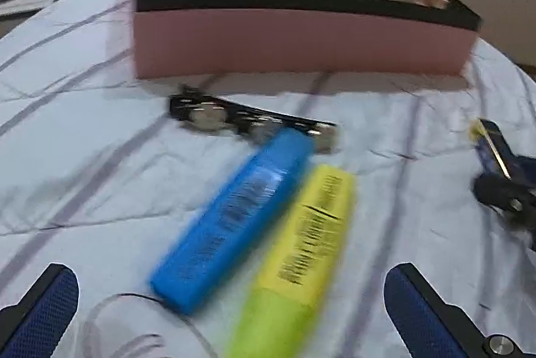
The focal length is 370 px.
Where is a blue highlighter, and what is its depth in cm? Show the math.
Location: (231, 221)
Edges: (214, 197), (261, 238)
Apparent span = √((261 − 214)² + (238 − 197)²) = 62 px
True span ≈ 2.5 cm
Distance = focal length × true span / apparent span = 370 × 2.5 / 62 = 14.9 cm
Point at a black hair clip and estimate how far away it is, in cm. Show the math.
Location: (249, 119)
Edges: (169, 102), (334, 144)
Apparent span = √((334 − 169)² + (144 − 102)²) = 170 px
True span ≈ 9.1 cm
Distance = focal length × true span / apparent span = 370 × 9.1 / 170 = 19.8 cm
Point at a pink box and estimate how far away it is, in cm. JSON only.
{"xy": [297, 44], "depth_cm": 23.2}
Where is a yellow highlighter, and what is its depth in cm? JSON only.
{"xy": [294, 275], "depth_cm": 12.7}
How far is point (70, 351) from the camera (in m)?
0.11
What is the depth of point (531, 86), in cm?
29.0
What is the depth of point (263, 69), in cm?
24.1
